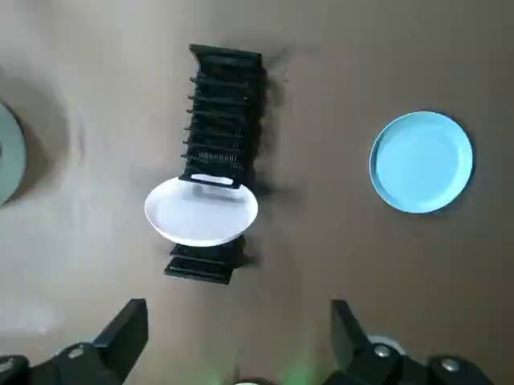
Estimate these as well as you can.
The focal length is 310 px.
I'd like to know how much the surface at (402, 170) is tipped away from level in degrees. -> 1
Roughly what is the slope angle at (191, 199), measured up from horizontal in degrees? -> 55
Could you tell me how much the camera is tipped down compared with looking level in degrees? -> 82
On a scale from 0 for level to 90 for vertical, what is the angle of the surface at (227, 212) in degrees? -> 69
